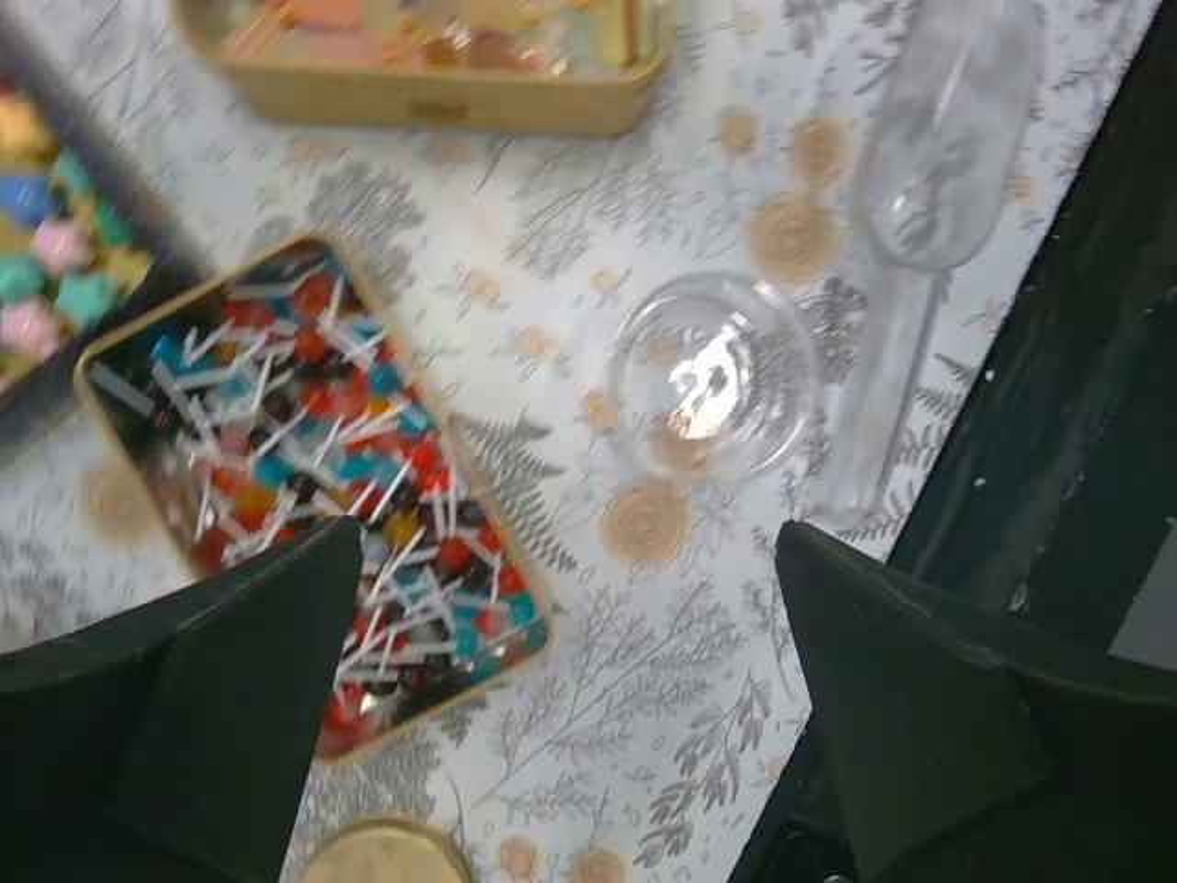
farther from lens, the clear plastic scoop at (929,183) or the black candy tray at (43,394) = the clear plastic scoop
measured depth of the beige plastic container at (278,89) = 27.9 cm
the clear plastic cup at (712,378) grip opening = 9.8 cm
